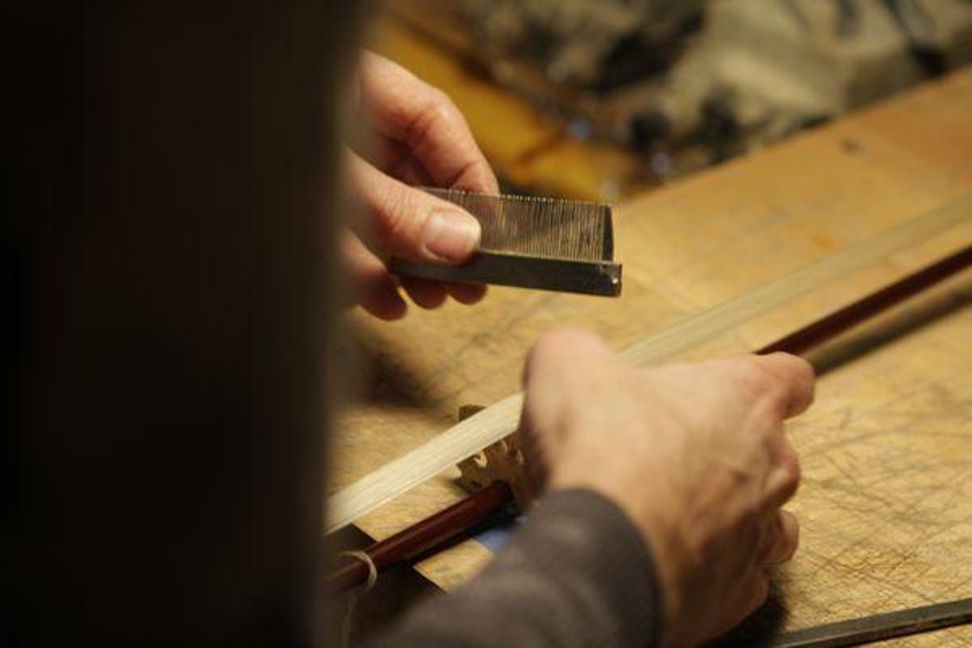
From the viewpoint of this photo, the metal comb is 617 millimetres away.
